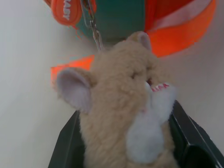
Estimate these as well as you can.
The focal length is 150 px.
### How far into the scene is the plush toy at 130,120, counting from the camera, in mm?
Depth: 59 millimeters.

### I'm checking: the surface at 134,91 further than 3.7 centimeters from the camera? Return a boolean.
True

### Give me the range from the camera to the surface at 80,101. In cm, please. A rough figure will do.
The depth is 6 centimeters.

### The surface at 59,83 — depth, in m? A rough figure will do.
The camera is 0.06 meters from the surface at 59,83.

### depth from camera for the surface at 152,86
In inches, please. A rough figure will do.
Roughly 3 inches from the viewpoint.

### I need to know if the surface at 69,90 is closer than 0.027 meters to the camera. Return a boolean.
False

